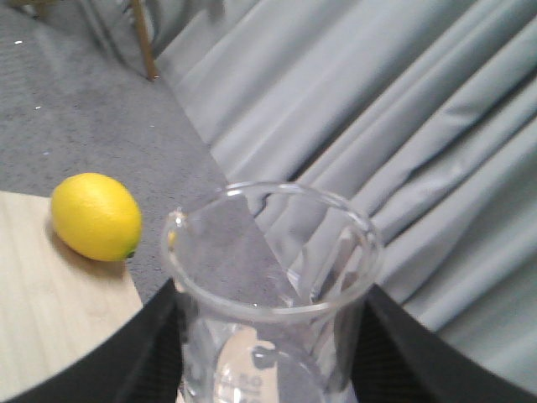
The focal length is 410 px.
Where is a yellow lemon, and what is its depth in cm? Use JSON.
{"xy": [96, 213], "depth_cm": 33.5}
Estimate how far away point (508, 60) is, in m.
0.527
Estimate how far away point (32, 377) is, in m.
0.262
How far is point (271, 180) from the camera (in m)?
0.719
